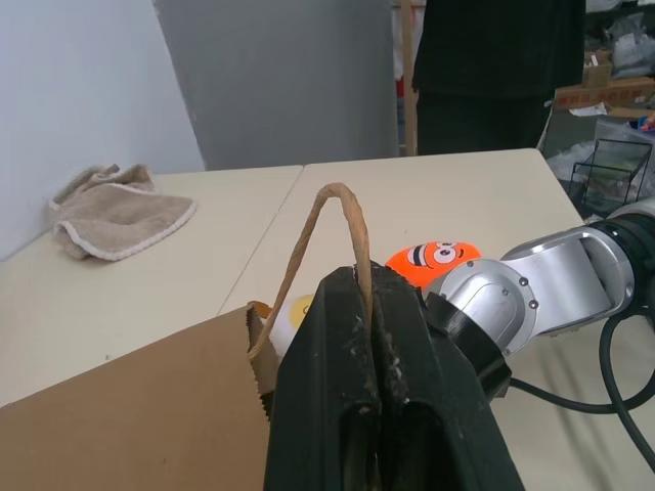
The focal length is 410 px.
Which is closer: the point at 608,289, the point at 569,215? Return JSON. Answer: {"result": "point at 608,289"}
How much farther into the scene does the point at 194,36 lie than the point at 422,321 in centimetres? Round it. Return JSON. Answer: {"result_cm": 81}
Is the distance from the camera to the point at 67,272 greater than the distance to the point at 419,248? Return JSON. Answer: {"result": true}
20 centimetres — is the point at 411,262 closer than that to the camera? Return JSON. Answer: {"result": false}
